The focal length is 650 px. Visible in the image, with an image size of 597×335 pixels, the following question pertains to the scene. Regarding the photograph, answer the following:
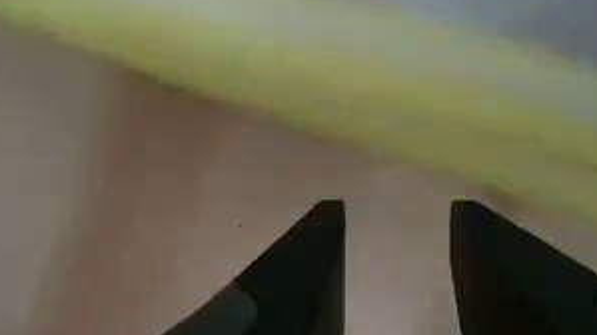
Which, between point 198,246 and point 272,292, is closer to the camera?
point 272,292

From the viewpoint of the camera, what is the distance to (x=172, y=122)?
0.613 ft

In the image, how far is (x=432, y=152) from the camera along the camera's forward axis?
7.05 inches

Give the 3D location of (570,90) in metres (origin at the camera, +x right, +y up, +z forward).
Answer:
(0.074, 0.021, 0.171)

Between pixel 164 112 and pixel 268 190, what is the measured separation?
37 mm

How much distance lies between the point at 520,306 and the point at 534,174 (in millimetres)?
114

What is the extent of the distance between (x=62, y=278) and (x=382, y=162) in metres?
0.097

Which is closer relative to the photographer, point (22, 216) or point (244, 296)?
point (244, 296)

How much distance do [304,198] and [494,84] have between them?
0.063 meters

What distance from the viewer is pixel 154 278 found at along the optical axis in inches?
7.54

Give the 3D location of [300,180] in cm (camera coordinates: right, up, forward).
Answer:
(0.1, -0.3, 18.8)

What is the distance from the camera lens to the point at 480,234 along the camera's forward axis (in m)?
0.088

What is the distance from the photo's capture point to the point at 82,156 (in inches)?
7.41

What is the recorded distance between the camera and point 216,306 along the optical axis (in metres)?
0.069

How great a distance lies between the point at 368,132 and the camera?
0.177 metres

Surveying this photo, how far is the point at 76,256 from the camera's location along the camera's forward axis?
0.191 metres

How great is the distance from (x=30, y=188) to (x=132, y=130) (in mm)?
33

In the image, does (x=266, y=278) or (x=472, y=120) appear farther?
(x=472, y=120)

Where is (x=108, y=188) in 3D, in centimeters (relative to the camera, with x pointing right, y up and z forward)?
(-5.4, -0.6, 18.9)

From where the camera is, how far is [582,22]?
0.590 ft

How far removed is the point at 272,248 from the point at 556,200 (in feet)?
0.418
